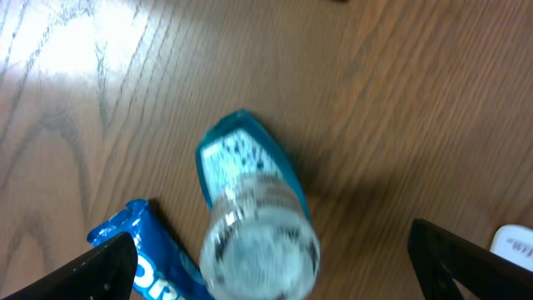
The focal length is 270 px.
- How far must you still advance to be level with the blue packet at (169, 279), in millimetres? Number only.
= 82
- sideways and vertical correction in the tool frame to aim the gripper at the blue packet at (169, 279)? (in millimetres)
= left 77 / down 116
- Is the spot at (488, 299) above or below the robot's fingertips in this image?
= below
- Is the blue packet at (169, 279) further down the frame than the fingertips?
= yes
